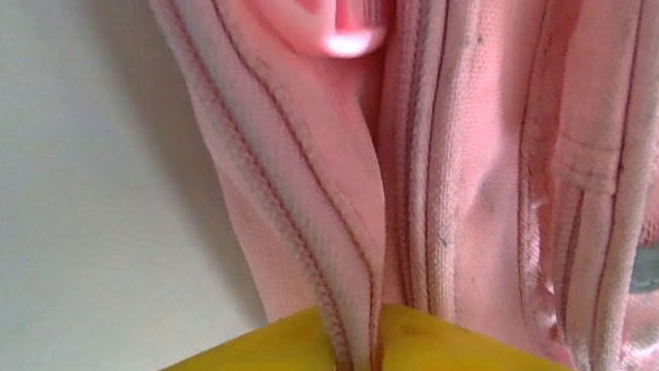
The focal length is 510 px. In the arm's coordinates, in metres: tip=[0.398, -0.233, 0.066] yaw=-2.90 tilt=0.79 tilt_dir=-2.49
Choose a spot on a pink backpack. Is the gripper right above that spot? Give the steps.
Pink backpack: at (469, 50)
Spot straight below the gripper: (240, 258)
Gap right in the image: about 0.019 m
Gap up in the image: about 0.050 m
Image right, in the arm's axes = (cos(yaw), sin(yaw)) = (cos(-2.90), sin(-2.90)) = (-0.971, -0.239)
Image up, in the arm's axes = (-sin(yaw), cos(yaw)) = (0.239, -0.971)
Move = gap right * image right + gap up * image up = 0.019 * (-0.971, -0.239) + 0.050 * (0.239, -0.971) = (-0.006, -0.053) m
Target = tip + move = (0.398, -0.233) + (-0.006, -0.053) = (0.392, -0.286) m
Distance to move = sqrt((-0.006)^2 + (-0.053)^2) = 0.053 m
Lined up (within 0.02 m)? 0.053 >= 0.02, so no
